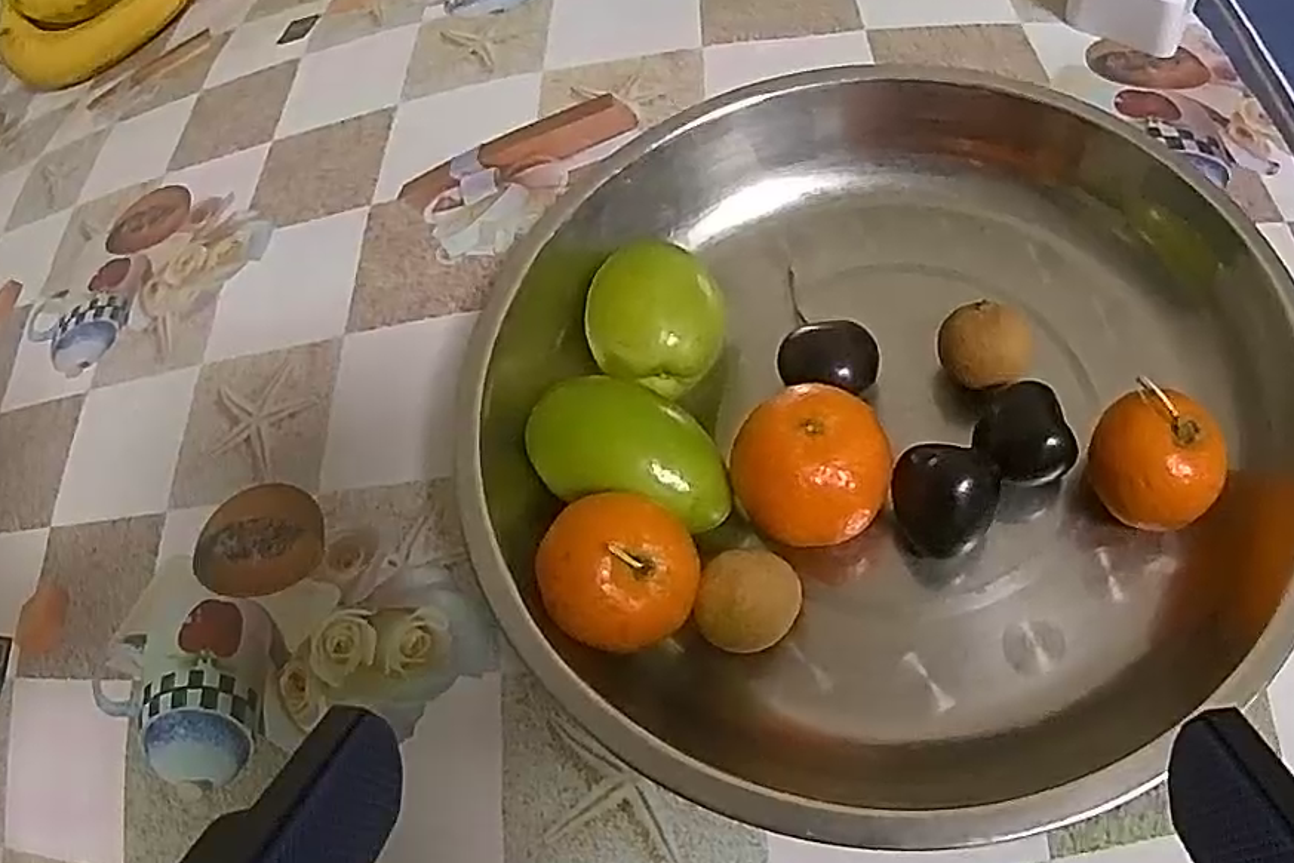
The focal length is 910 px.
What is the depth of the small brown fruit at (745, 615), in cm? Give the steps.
Actual size ~ 2.5 cm
Opposite edges: (737, 652), (760, 549)
Apparent size = sqrt((760 - 737)**2 + (652 - 549)**2) = 106 px
Distance from the camera = focal length * actual size / apparent size = 910 * 2.5 / 106 = 21.5 cm
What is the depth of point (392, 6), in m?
0.393
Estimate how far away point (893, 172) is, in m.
0.293
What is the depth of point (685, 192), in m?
0.285
